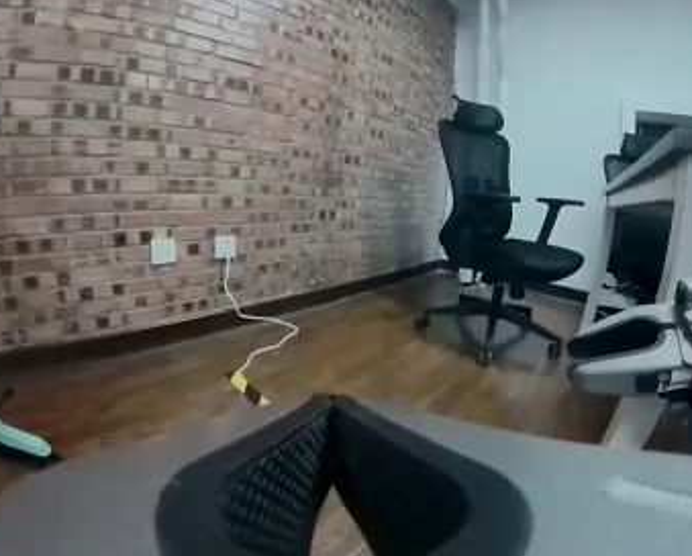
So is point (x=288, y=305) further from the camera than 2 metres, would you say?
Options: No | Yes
No
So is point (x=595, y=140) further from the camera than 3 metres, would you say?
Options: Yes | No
No
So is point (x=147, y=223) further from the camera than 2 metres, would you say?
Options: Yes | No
No
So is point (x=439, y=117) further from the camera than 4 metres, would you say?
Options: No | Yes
No
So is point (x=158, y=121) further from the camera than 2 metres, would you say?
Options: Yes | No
No
